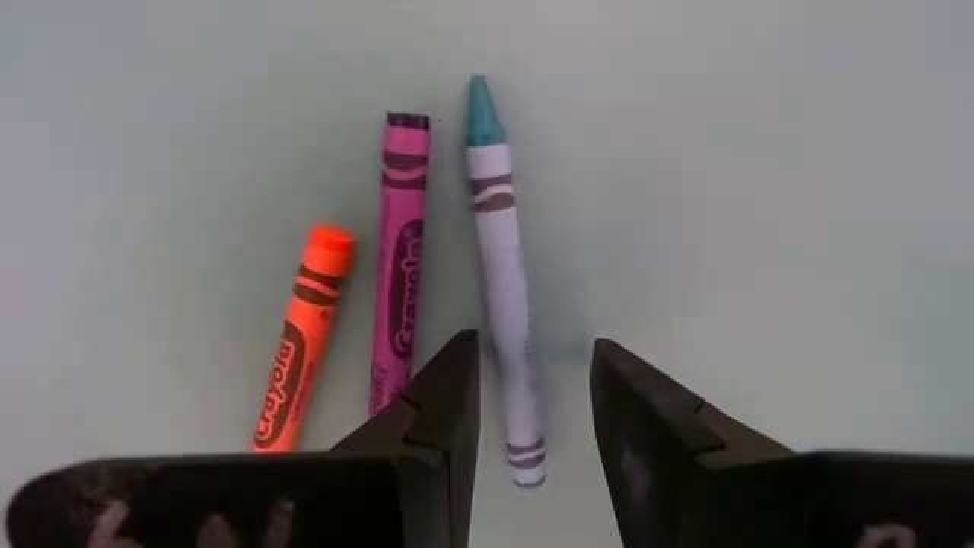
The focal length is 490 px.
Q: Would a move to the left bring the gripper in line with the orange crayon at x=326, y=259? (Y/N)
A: Y.
